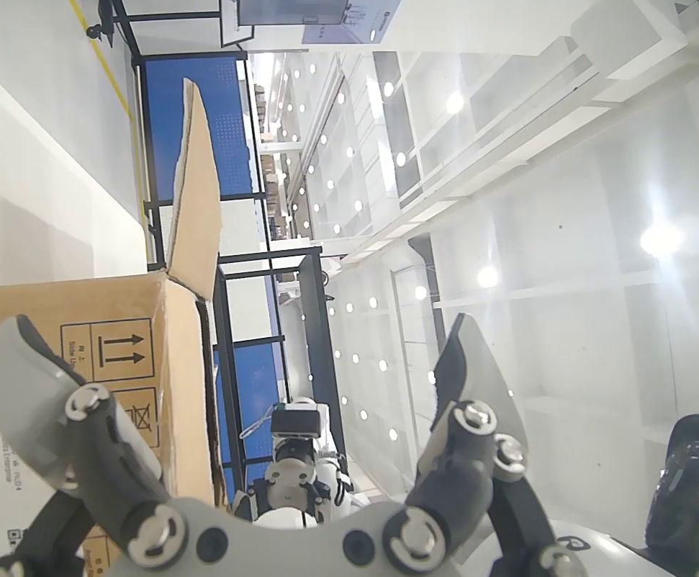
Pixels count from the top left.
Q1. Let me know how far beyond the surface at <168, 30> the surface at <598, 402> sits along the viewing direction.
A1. 1.52 meters

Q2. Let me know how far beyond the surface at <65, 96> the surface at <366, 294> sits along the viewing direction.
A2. 4.86 meters

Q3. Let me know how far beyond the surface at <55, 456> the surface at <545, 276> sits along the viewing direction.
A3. 4.55 meters

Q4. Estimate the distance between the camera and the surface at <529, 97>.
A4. 4.35 meters

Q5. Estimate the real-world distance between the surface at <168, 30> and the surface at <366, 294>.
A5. 4.70 meters

